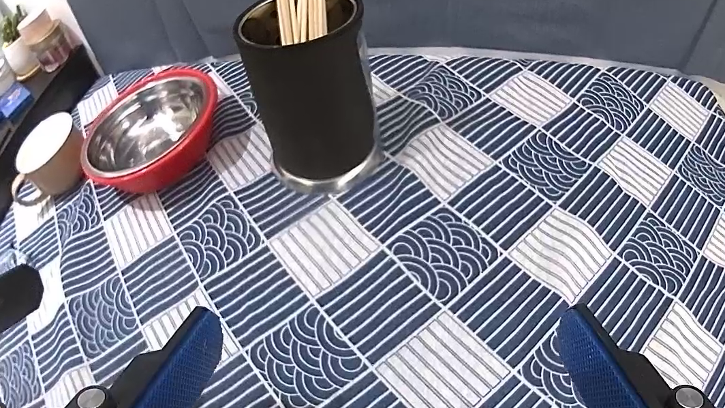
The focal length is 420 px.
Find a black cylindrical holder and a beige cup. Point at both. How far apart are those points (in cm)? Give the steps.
Black cylindrical holder: pixel (311, 91), depth ~ 31.7 cm
Beige cup: pixel (50, 155), depth ~ 38.0 cm
Offset in the image plane ~ 34.0 cm
Depth offset = 38.0 - 31.7 = 6.3 cm
Total distance = sqrt(offset in the image plane**2 + depth offset**2) = sqrt(34.0**2 + 6.3**2) = 34.6 cm
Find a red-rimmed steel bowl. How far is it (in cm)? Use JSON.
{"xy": [152, 134], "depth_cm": 44.9}
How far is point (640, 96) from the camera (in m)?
0.45
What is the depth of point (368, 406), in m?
0.28
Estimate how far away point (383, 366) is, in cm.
29.7
